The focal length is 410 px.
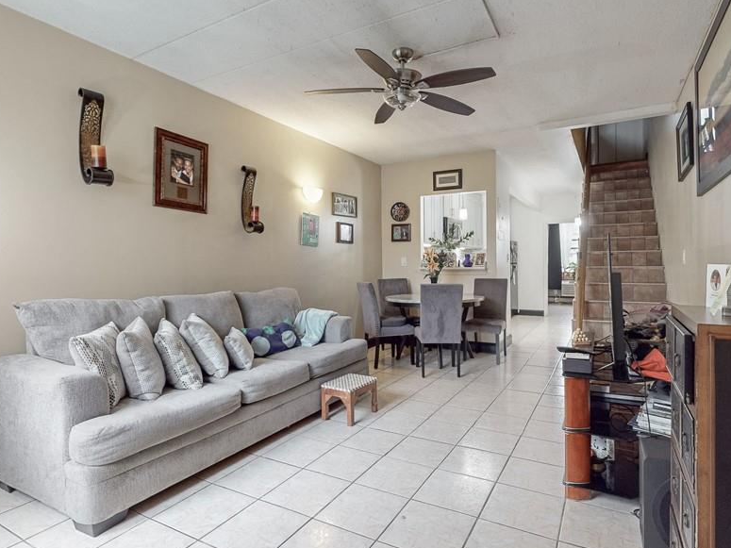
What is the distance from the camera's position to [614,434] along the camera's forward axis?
2014 mm

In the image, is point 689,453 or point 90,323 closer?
point 689,453

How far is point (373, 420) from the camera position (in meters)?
3.15

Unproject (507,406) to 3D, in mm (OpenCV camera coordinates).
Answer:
(1180, 1081, 3335)

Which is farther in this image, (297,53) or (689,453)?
(297,53)

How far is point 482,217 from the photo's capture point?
5.91 m

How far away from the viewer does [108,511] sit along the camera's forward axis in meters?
1.92

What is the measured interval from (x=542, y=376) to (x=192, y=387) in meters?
3.30

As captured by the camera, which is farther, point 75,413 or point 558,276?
point 558,276

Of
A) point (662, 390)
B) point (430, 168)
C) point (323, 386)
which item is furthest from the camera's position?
point (430, 168)

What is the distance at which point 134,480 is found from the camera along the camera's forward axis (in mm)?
2023

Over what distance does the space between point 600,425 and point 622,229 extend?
393cm

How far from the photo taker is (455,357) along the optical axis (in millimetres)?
4749

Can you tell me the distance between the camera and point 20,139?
2.55m

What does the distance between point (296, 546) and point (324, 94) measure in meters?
3.24

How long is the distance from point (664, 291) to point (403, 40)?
3693 mm

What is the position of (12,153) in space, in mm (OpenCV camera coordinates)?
(-2024, -704, 2525)

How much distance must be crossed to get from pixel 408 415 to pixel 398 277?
2.96 metres

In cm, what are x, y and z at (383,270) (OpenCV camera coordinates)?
(30, -7, 615)

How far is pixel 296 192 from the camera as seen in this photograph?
15.2ft

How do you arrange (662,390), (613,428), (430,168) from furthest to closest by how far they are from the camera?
(430,168) → (613,428) → (662,390)

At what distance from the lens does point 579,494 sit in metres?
2.01

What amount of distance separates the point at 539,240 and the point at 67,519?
340 inches
